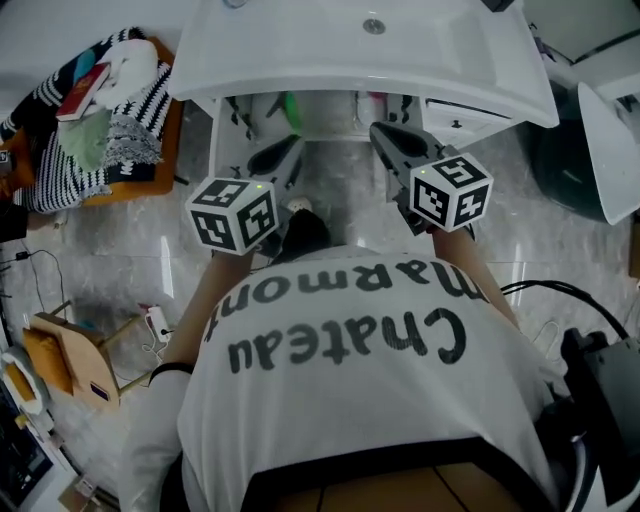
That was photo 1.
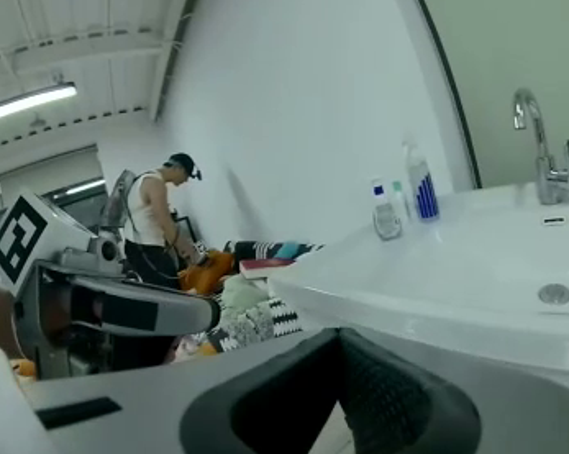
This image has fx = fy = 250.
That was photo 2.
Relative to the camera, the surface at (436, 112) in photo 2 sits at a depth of 56.0 centimetres.
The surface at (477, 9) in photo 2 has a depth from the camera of 43.8 centimetres.
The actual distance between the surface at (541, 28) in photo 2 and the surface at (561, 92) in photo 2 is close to 19.7 centimetres.
